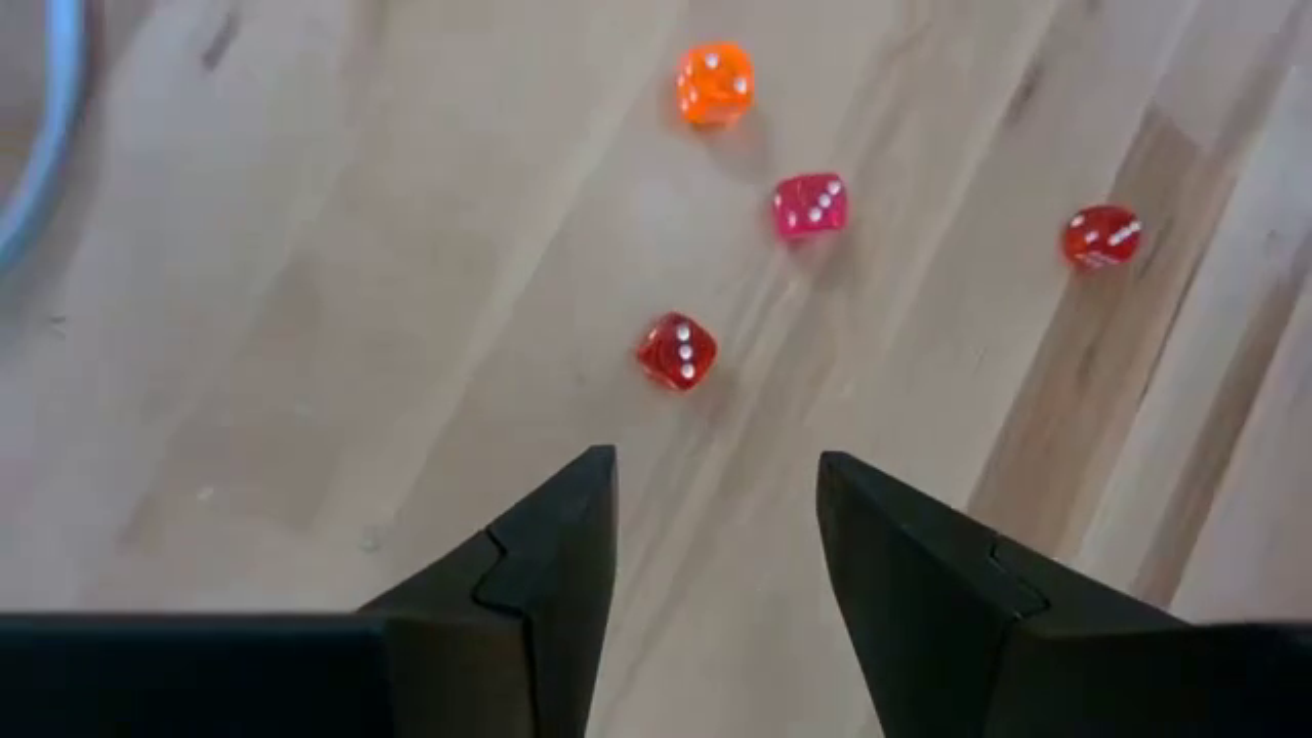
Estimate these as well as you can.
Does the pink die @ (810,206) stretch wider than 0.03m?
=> no
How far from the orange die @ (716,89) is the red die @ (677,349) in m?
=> 0.060m
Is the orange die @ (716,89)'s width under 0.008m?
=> no
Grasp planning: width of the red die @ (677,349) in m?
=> 0.017m
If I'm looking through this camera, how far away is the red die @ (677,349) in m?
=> 0.150m
